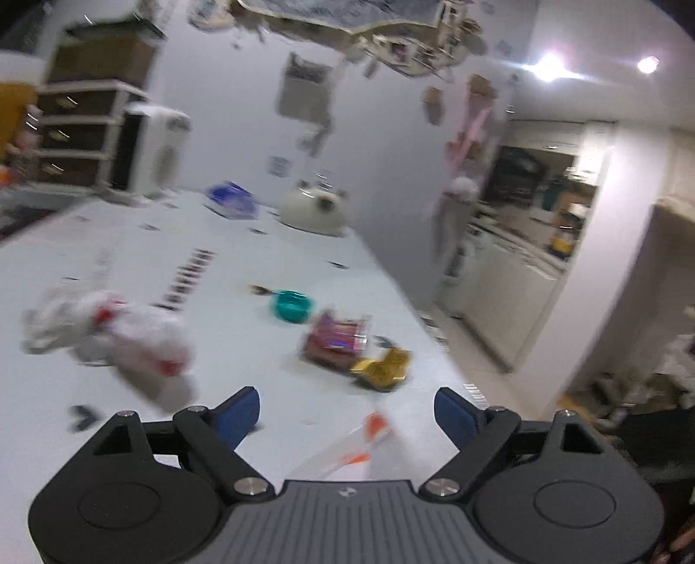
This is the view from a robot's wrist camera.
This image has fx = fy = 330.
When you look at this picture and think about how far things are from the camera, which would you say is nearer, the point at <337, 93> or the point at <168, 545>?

The point at <168, 545>

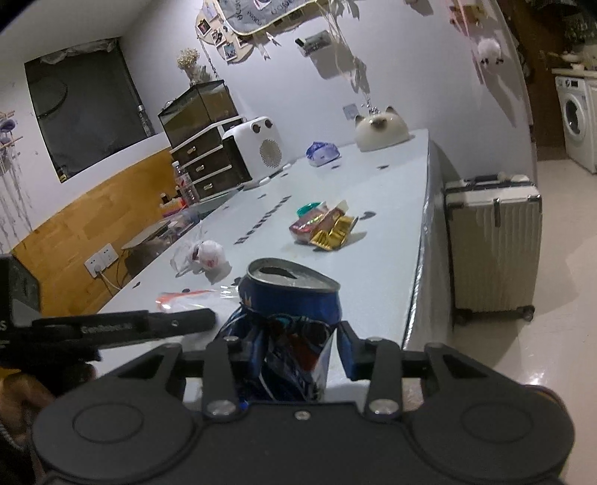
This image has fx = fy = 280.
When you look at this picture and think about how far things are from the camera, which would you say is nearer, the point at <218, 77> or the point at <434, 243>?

The point at <434, 243>

